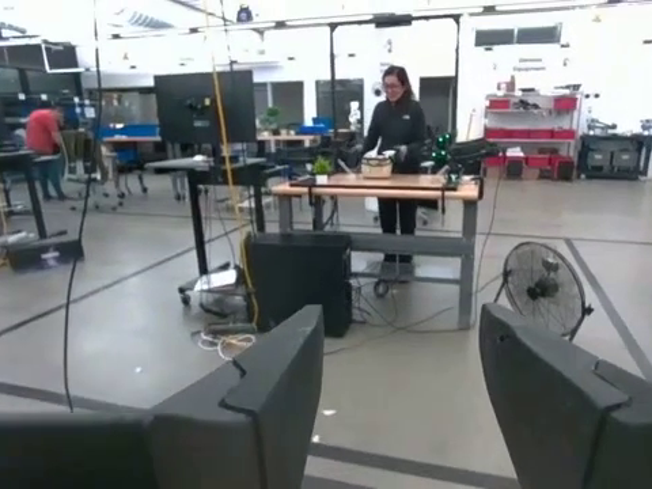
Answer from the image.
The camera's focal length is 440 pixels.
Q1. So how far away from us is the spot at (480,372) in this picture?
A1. 7.1 feet

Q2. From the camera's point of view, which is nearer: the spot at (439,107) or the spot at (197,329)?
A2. the spot at (197,329)

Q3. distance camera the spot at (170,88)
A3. 8.8 feet

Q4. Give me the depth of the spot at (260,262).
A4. 8.2 feet

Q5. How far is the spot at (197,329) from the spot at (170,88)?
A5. 4.8 feet

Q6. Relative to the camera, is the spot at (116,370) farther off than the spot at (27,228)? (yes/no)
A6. no

